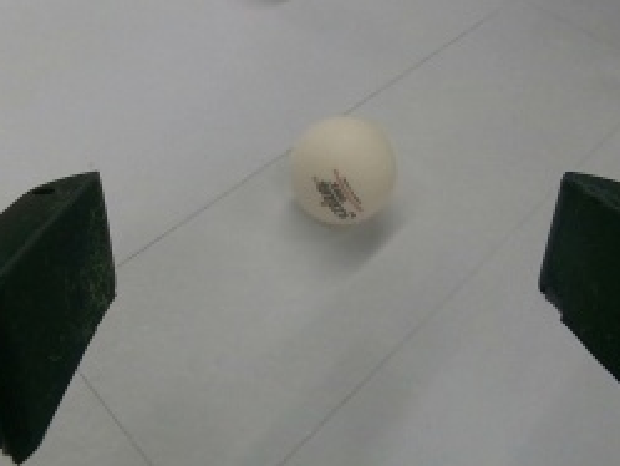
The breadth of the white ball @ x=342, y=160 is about 36 mm.
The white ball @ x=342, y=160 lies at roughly 185 mm from the camera.
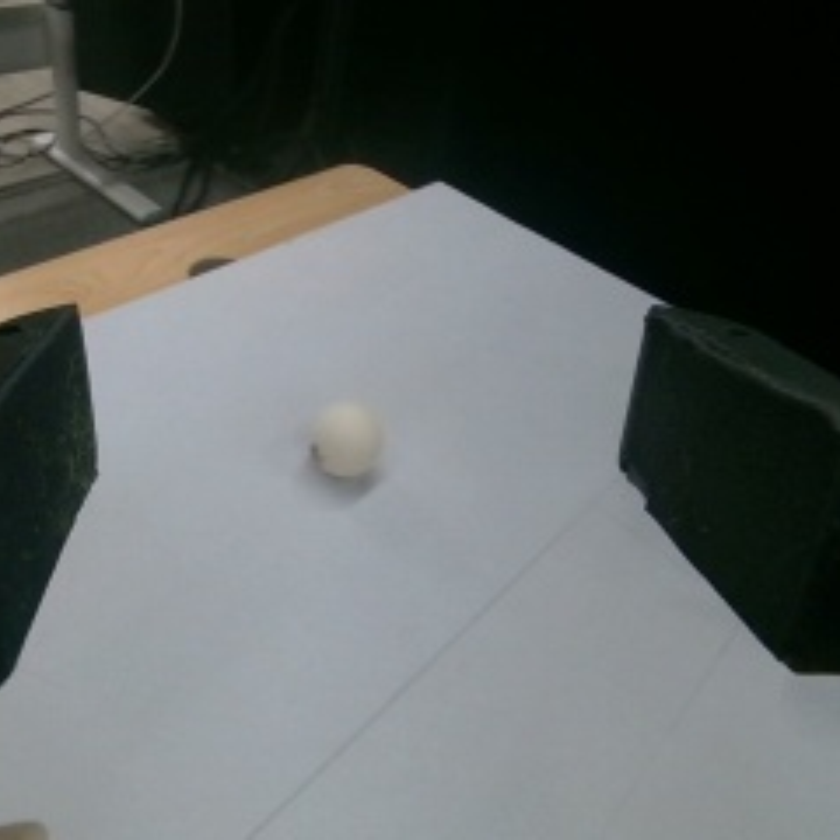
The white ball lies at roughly 393 mm from the camera.
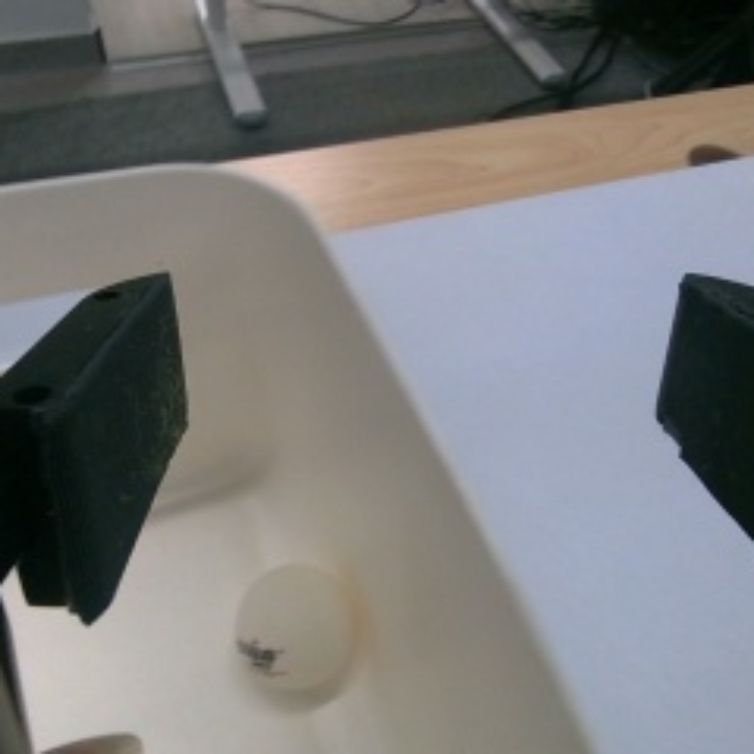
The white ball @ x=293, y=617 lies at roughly 248 mm from the camera.
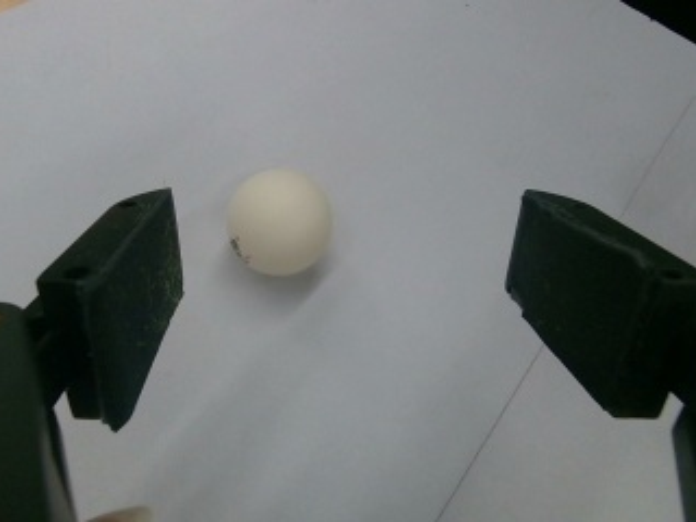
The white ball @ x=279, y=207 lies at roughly 163 mm from the camera.
